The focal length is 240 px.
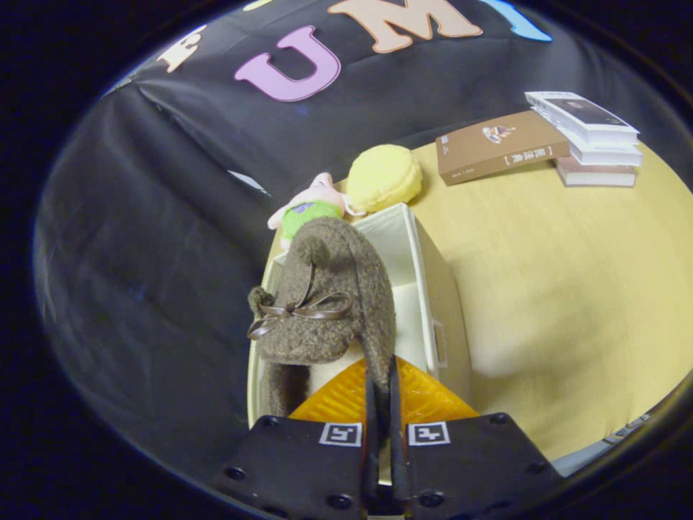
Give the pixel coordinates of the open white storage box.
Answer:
[434,289]

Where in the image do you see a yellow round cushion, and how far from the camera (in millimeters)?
[385,177], 405 millimeters

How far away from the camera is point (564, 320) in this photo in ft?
0.615

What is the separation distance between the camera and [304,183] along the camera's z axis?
89.6 cm

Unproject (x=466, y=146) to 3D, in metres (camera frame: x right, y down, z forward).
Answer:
(0.229, -0.266, 0.380)

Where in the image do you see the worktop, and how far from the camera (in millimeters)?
[567, 289], 201 millimeters

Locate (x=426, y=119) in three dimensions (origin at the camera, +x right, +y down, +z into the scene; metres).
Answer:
(0.231, -0.525, 0.605)

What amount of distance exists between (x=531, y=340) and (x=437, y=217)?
0.282 metres

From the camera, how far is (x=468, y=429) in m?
0.052

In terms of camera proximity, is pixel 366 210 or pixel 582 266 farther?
pixel 366 210

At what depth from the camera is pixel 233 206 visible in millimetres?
773

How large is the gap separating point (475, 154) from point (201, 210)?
781mm

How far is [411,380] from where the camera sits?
0.105m

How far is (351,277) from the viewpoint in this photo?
0.474 ft

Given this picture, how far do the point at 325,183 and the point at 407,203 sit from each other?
267mm

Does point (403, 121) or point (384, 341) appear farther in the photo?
point (403, 121)

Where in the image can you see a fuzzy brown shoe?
(329, 296)

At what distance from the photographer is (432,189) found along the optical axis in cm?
43.4

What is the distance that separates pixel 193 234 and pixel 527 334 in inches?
32.20

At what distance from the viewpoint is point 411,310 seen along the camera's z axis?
1.028ft

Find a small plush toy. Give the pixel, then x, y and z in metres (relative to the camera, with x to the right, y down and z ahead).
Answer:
[307, 206], at (-0.086, -0.133, 0.499)

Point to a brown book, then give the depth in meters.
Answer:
(499, 148), 0.319 meters

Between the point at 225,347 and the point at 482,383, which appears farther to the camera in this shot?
the point at 225,347
